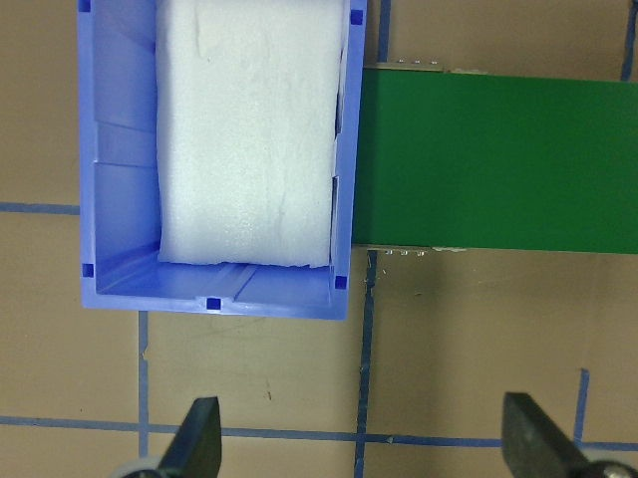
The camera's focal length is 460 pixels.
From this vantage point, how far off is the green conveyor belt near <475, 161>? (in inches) ~15.8 inches.
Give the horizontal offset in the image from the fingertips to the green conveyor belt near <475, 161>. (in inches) 4.7 inches right.
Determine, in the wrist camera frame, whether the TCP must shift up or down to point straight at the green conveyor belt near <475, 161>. Up.
